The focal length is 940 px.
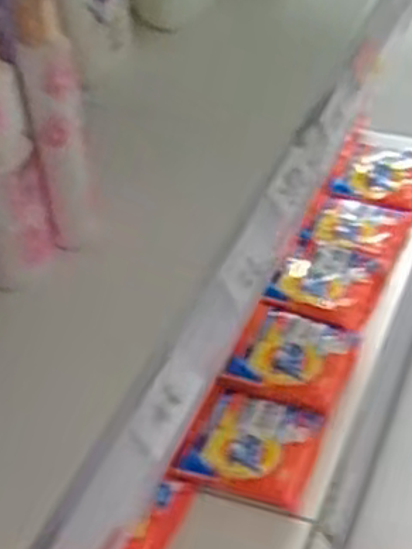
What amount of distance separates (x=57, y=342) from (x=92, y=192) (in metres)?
0.113

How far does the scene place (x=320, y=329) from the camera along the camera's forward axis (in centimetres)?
138.0

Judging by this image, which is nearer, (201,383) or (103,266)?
(201,383)

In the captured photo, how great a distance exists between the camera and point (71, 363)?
0.646 m

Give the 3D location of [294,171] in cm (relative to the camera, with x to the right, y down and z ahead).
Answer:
(7.4, -8.6, 78.6)

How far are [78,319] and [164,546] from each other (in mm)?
525

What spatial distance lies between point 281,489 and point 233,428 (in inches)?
4.42

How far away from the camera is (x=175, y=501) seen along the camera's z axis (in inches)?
44.95

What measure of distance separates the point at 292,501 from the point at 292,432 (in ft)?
0.357

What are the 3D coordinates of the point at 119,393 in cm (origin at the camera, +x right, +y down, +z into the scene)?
(-5.8, 8.0, 63.7)

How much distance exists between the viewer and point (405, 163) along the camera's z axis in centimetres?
180.3

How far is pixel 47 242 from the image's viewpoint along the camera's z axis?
66.6 centimetres

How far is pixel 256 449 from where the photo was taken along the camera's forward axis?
1.205 metres

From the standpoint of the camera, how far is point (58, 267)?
0.672 metres

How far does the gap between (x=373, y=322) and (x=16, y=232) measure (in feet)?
3.089

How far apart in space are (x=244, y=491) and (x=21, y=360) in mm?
585

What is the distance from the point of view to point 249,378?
1294 millimetres

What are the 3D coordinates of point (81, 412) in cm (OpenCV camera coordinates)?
(-8.4, 9.3, 63.5)

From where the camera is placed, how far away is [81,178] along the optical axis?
670 millimetres
